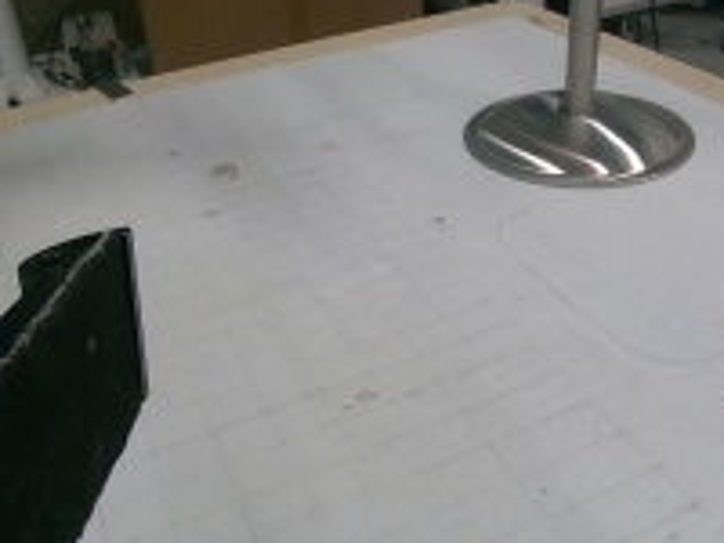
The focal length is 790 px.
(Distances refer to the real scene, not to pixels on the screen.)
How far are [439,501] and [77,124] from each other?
17.72 inches

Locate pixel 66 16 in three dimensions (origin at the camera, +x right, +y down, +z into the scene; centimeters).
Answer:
(-96.0, -83.1, 251.8)

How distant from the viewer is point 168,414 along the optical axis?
0.330m

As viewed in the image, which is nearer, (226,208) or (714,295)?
(714,295)

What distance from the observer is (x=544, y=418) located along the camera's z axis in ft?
1.025

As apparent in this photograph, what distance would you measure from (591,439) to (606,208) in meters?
0.178

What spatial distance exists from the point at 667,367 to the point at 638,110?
25.1 centimetres

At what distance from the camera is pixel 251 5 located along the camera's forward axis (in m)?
1.985

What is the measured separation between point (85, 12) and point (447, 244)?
245.3 cm

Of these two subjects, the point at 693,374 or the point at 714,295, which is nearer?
the point at 693,374

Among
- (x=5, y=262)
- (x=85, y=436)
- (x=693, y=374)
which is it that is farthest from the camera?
(x=5, y=262)

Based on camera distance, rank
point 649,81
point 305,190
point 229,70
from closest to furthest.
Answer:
point 305,190, point 649,81, point 229,70

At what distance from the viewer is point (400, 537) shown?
27.2cm

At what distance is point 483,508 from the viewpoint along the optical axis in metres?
0.279

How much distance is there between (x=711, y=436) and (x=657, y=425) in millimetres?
19

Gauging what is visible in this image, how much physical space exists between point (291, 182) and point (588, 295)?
206 mm

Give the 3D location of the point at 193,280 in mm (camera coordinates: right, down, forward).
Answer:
(-88, 4, 412)

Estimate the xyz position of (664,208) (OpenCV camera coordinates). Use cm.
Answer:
(16.7, -3.5, 43.6)

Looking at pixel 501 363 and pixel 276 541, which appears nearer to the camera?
pixel 276 541

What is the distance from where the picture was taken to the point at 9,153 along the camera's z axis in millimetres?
566

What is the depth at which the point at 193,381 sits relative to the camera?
1.135ft

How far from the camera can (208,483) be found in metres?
0.298

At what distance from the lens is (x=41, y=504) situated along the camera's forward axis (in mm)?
73
